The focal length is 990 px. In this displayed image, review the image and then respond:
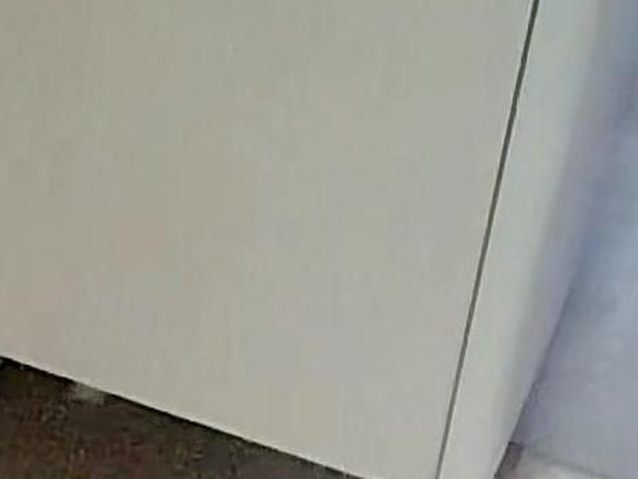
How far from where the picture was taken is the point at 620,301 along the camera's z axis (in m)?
1.00

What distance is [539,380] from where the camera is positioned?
104.4 centimetres

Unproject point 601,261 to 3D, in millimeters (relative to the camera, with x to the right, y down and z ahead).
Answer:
(283, 22, 976)

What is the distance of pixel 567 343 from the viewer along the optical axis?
3.358ft

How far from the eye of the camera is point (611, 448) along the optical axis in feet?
3.49

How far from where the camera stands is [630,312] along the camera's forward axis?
100.5cm

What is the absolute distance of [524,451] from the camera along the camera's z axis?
106.9 cm

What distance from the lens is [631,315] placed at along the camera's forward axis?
39.60 inches

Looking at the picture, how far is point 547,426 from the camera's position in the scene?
41.77 inches

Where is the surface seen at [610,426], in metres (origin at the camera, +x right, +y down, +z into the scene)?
(0.317, 0.204, 1.056)

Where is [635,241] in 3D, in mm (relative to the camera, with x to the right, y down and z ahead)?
(315, 2, 968)

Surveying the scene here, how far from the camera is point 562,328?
101.8cm
